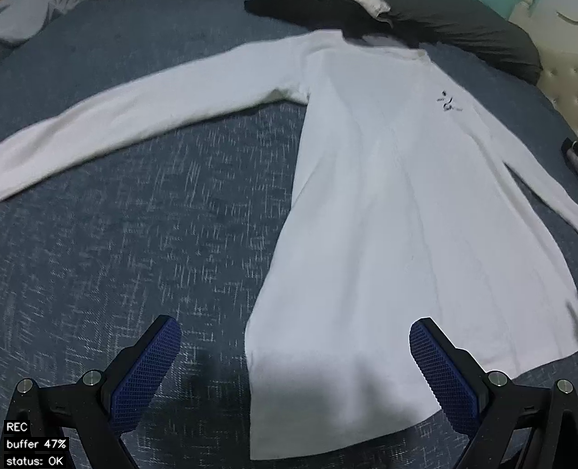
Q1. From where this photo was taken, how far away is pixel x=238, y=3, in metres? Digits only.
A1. 0.518

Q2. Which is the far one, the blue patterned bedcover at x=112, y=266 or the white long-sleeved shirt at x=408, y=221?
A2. white long-sleeved shirt

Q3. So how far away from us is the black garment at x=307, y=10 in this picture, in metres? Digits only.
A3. 0.455

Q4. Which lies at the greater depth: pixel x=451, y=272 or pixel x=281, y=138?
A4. pixel x=281, y=138

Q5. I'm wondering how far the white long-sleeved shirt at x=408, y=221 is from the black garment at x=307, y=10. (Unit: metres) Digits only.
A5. 0.513

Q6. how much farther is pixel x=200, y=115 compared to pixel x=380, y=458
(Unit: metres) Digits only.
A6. 0.126

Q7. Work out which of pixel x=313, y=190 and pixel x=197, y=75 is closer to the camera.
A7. pixel x=313, y=190

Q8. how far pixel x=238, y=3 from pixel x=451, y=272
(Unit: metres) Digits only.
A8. 0.732

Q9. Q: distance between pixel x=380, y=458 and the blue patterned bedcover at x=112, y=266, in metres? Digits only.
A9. 0.234

